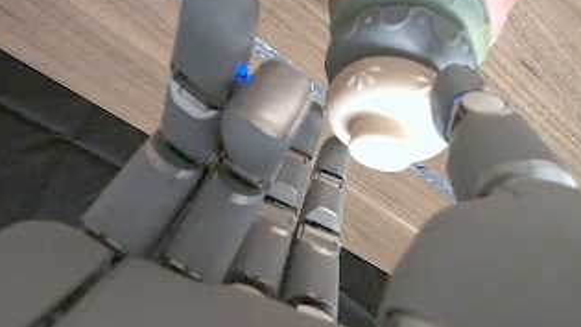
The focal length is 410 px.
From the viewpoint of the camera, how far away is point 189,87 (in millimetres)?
87

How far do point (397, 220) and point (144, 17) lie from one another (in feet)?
1.10

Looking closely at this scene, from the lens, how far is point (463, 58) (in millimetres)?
146

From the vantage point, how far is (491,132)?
0.08m

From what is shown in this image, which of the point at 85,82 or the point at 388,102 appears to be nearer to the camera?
the point at 388,102

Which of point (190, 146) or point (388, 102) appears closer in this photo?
point (190, 146)

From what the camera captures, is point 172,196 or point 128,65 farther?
point 128,65

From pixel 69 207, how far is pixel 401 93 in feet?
1.39

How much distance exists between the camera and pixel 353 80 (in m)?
0.14

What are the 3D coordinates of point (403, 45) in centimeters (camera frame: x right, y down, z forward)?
(3.9, -3.7, 14.4)

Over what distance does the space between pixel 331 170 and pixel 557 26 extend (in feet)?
0.50

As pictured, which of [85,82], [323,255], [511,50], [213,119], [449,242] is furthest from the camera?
[85,82]

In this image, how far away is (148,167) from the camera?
9.4 centimetres

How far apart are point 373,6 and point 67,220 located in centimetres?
41.2

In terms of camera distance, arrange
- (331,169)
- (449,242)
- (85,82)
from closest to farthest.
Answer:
(449,242), (331,169), (85,82)

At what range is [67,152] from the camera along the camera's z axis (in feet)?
1.50

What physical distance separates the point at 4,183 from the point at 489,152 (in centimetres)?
47.3

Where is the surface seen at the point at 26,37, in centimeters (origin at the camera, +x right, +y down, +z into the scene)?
(-25.6, -11.1, 40.2)

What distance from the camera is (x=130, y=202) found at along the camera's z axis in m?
0.09

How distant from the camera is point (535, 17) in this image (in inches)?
8.67

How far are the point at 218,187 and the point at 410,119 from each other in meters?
0.07

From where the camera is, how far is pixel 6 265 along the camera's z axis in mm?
64

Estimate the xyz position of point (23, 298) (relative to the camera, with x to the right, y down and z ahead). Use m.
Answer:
(-0.040, 0.019, 0.060)
